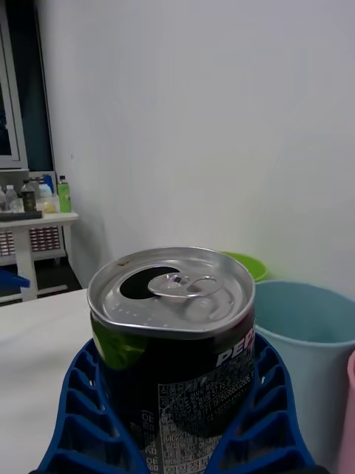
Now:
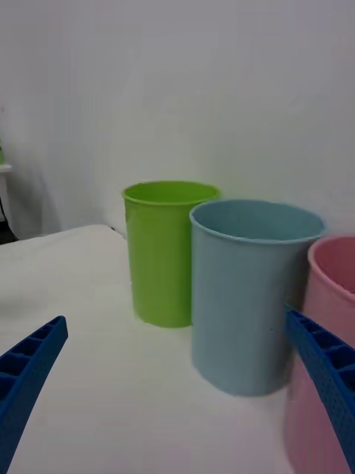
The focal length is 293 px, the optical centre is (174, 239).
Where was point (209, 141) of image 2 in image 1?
[260, 221]
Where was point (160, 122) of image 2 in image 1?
[213, 195]
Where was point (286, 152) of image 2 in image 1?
[336, 243]
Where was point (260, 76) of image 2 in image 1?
[310, 171]
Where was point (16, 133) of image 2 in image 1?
[82, 182]
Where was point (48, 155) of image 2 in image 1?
[109, 205]
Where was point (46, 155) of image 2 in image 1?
[107, 205]
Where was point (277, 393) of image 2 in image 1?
out of view
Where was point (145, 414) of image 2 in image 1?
out of view
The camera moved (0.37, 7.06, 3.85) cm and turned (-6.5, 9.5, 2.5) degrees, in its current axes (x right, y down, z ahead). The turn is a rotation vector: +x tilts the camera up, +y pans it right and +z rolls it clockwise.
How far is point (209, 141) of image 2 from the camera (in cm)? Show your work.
Match in image 1: (260, 221)
Lens distortion: small
Without the rotation = (260, 221) rotated by (6.5, -9.5, -2.5) degrees = (208, 186)
Parallax in y = 186 − 141 = 45 px
Pixels from centre = 186 − 239 = -53 px
Depth = (focal length × move down − pixels from centre × move ahead) ÷ parallax = (293 × 7.06 − (-53) × 3.85) ÷ 45 = (2068.58 − (-204.05)) ÷ 45 = 2272.63 ÷ 45 = 50.5 cm
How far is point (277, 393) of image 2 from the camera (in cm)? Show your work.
Match in image 1: out of view, so can't triangulate
Depth by eye ≈ 37.7 cm
